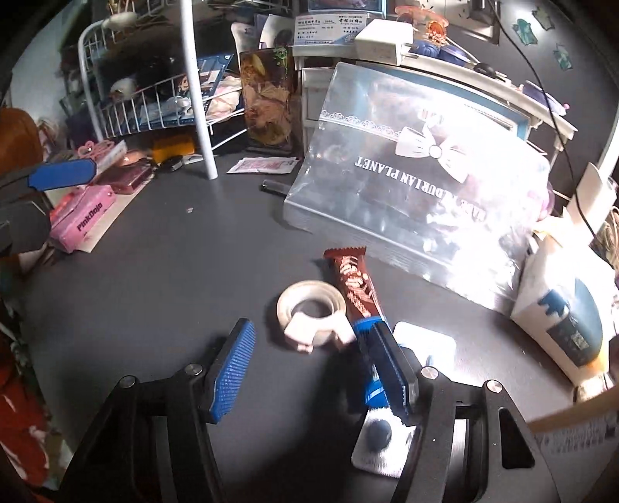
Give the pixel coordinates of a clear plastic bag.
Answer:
(418, 186)

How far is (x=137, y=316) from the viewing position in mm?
148

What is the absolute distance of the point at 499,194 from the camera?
0.496ft

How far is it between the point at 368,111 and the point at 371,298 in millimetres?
159

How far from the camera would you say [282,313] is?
0.139m

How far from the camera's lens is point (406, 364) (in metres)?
0.078

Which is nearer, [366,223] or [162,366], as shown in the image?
[162,366]

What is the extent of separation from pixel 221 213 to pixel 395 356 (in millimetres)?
204

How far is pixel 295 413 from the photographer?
0.112m

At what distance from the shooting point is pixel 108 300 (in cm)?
15.5

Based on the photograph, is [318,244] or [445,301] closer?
[445,301]

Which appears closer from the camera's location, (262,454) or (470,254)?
(262,454)

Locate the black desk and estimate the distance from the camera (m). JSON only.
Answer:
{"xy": [173, 279], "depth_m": 0.171}

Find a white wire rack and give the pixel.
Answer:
[154,105]

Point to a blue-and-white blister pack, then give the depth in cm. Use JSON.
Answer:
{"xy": [381, 437], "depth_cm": 9.5}

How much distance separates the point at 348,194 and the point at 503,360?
0.602 ft

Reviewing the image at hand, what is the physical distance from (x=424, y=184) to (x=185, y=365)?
0.730 feet

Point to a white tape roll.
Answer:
(312, 312)

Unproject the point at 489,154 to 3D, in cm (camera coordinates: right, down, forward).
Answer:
(15.7, -9.4, 14.6)

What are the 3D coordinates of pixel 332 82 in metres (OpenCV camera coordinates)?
(0.022, -0.166, 0.172)

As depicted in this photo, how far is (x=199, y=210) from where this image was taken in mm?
229

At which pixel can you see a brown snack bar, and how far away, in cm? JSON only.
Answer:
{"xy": [352, 281], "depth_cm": 14.9}

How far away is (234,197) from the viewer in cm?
24.0
